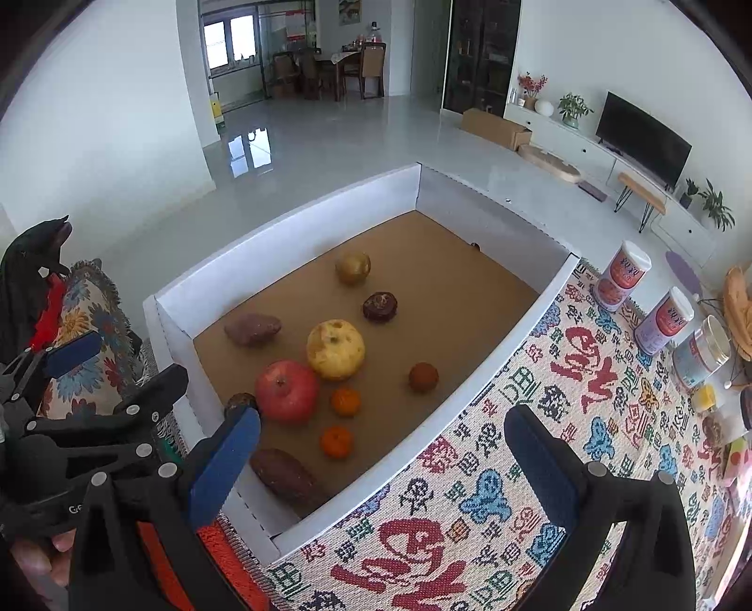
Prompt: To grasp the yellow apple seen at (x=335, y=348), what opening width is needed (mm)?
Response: Looks like 61 millimetres.

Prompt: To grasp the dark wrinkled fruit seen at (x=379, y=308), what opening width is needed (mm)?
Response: Looks like 42 millimetres.

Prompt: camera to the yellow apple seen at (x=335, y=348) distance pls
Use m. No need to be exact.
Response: Maybe 0.29 metres.

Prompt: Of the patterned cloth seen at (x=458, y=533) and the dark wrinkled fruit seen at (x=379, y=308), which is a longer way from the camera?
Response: That's the dark wrinkled fruit.

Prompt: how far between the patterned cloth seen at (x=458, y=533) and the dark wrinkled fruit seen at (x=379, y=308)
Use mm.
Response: About 274 millimetres, straight-line.

